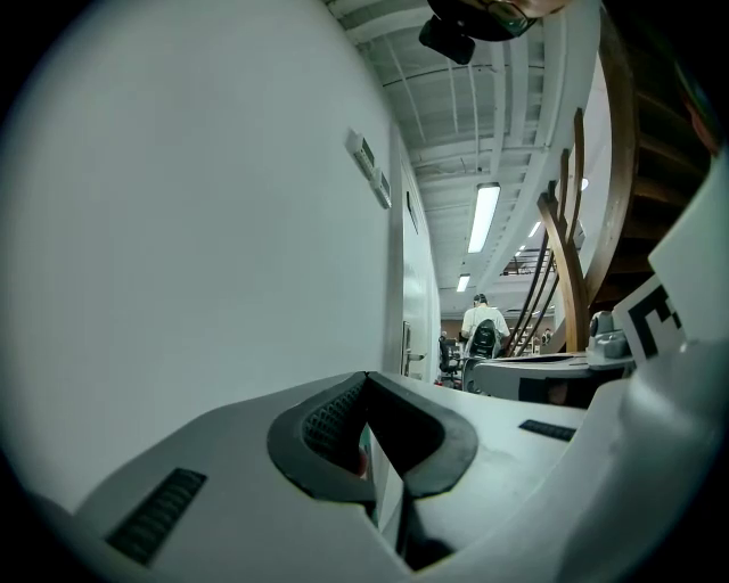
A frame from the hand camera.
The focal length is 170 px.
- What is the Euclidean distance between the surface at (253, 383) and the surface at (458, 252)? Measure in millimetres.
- About 3398 mm.
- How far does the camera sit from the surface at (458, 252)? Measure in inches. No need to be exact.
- 114 in.
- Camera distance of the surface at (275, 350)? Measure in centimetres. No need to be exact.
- About 15 cm.
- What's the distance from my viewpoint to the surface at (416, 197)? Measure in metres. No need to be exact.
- 1.15 m or so.
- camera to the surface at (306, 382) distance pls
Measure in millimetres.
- I'd say 181 mm.
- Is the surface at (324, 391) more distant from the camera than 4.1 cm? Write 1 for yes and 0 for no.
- 1
